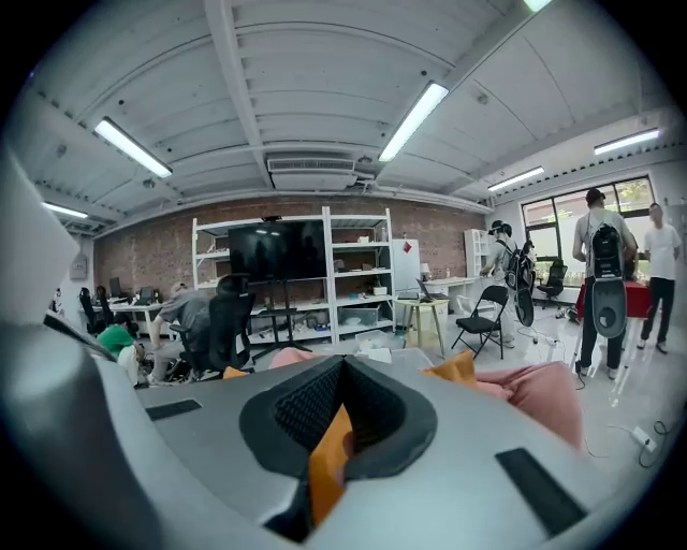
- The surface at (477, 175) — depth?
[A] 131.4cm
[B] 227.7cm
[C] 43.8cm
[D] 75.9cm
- [B]
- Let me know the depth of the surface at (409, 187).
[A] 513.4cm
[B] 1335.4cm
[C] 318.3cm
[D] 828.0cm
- [C]
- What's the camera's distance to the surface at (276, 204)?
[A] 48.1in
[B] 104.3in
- [B]
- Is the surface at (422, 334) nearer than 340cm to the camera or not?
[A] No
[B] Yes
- [B]
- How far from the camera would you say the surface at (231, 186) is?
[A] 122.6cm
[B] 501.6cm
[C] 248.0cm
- [C]
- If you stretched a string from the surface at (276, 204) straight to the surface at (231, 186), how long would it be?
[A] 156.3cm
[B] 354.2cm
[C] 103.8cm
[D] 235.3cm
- [C]
